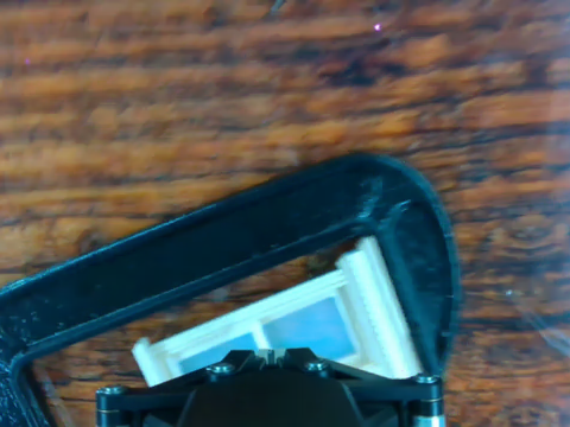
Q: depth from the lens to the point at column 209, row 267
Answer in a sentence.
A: From where the picture was taken, the point at column 209, row 267 is about 303 mm away.
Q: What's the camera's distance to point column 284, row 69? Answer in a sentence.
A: Point column 284, row 69 is at a depth of 299 mm.
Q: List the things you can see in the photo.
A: There is a black frame-like object with a rounded corner, a white piece resembling a small window, a brown wood-grain surface and part of a dark gripper.
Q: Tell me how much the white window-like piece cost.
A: Can't tell from the photo.
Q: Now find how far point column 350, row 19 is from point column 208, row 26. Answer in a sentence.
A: From point column 208, row 26 to point column 350, row 19 it is 78 mm.
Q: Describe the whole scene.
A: A glossy black frame-like object with a rounded corner lies on a brown surface with dark wood grain. Inside its bend is a white piece that looks like a miniature window with bluish panes. A dark gripper with metal fasteners reaches in from the bottom edge and hides part of the white piece.
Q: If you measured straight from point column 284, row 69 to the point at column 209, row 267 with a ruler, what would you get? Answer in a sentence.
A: A string stretched from point column 284, row 69 to the point at column 209, row 267 would measure 118 mm.
